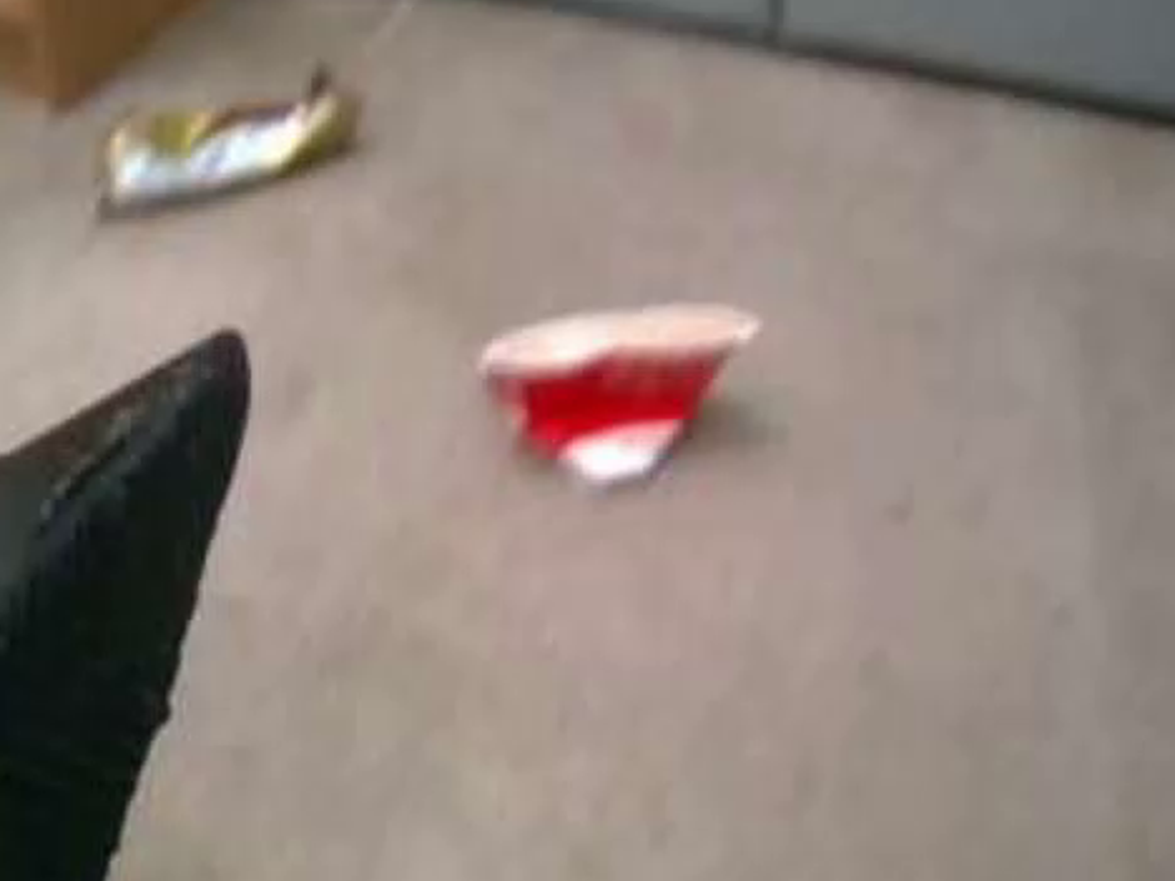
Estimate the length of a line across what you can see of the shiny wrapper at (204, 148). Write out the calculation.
Physical size ≈ 19.1 cm
Edge pixels: (104, 171), (356, 115)
Apparent size = √((356 − 104)² + (171 − 115)²) = 258 px
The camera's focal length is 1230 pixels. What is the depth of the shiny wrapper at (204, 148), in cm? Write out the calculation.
Distance = focal length × physical size / apparent size = 1230 × 19.1 / 258 = 91.1 cm
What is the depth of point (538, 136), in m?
1.02
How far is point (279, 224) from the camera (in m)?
0.91
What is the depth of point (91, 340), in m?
0.80
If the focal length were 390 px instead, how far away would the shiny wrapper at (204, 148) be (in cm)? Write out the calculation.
Distance = focal length × physical size / apparent size = 390 × 19.1 / 258 = 28.9 cm
